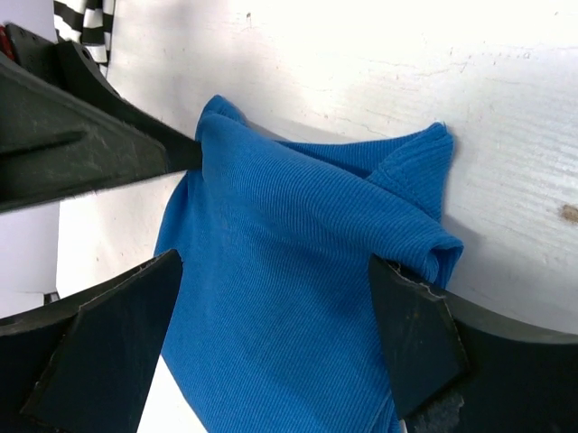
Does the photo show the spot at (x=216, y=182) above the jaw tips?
yes

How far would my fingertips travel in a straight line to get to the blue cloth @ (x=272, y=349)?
5.3 centimeters

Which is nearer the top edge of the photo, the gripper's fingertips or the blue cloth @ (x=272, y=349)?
the gripper's fingertips

